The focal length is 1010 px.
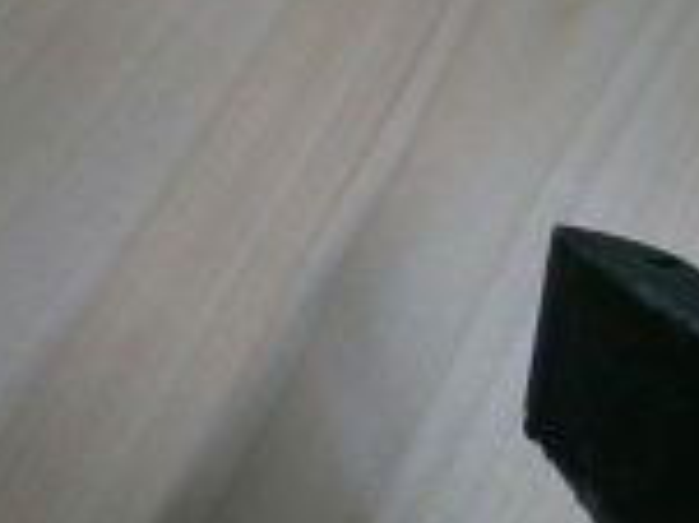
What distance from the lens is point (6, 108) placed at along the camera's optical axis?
0.450 feet

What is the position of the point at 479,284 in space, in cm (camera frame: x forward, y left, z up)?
(15.0, -1.8, -0.3)

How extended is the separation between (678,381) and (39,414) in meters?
0.08

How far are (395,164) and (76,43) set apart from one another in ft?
0.17

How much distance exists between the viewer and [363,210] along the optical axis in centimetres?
14.8

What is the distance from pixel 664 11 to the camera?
172 millimetres

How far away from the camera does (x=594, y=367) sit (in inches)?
3.87

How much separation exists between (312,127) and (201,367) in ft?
0.13

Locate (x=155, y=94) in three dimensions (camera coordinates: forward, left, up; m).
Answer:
(0.144, 0.028, 0.024)

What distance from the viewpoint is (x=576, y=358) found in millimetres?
101

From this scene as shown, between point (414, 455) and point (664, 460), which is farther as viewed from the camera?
point (414, 455)

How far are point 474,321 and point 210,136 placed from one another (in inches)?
1.79

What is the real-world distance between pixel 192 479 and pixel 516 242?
0.06 meters

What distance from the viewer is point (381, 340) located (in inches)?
5.64

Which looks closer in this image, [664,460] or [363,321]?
[664,460]

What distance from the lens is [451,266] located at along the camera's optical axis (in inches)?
5.88

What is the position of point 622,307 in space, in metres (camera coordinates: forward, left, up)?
(0.094, -0.023, -0.004)

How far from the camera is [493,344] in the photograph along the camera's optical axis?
148 millimetres

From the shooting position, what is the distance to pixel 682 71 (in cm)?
17.0

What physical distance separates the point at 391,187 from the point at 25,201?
5.3 centimetres
